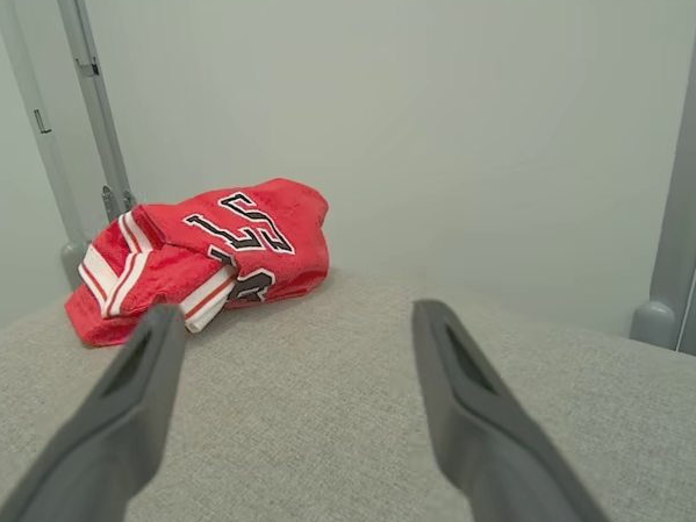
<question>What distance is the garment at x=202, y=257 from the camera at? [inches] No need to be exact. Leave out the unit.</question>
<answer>16</answer>
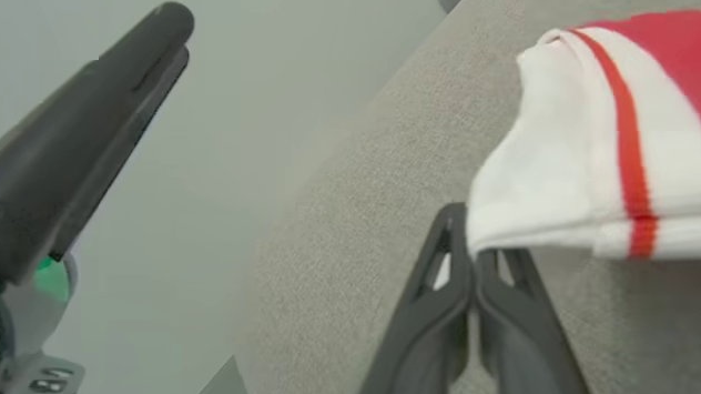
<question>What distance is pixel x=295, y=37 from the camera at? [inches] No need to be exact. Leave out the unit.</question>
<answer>34</answer>
